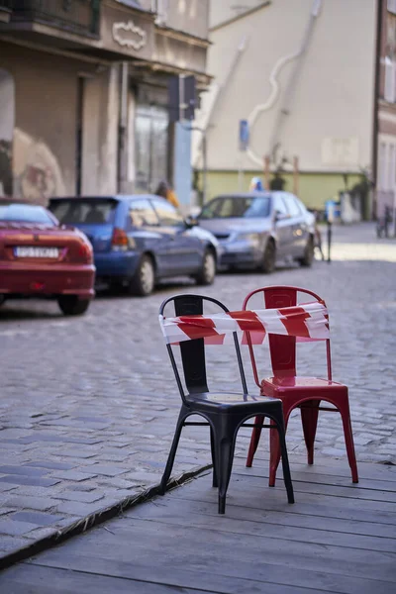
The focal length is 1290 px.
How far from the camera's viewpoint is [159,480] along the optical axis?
6.20 m

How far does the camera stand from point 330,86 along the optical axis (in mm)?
54375

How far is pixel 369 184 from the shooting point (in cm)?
5444

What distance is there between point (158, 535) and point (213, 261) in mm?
16758

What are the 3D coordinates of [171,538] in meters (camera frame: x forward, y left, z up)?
(5.23, 0.11, -0.97)

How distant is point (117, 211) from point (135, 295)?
1.29m

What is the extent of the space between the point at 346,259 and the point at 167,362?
63.3 ft

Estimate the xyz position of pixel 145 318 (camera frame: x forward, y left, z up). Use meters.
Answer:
(15.75, 0.64, -0.26)

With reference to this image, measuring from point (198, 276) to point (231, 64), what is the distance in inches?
1430

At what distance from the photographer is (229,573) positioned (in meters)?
4.73

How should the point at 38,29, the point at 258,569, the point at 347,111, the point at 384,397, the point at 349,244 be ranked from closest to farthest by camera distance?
the point at 258,569 < the point at 384,397 < the point at 38,29 < the point at 349,244 < the point at 347,111

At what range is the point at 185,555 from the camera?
16.3ft

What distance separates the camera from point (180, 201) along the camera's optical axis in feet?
112

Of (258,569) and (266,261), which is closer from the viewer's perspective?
(258,569)

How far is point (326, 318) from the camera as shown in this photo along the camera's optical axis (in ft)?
21.8

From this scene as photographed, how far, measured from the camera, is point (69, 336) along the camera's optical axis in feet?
44.4

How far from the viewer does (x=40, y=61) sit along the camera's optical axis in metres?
25.1

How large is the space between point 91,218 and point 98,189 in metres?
9.86

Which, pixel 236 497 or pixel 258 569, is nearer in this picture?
pixel 258 569

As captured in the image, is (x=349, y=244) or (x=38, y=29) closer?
(x=38, y=29)

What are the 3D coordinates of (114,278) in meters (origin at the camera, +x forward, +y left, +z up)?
(18.91, 1.22, 0.27)

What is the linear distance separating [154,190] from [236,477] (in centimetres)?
2630

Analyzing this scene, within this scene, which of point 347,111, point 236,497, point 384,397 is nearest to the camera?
point 236,497
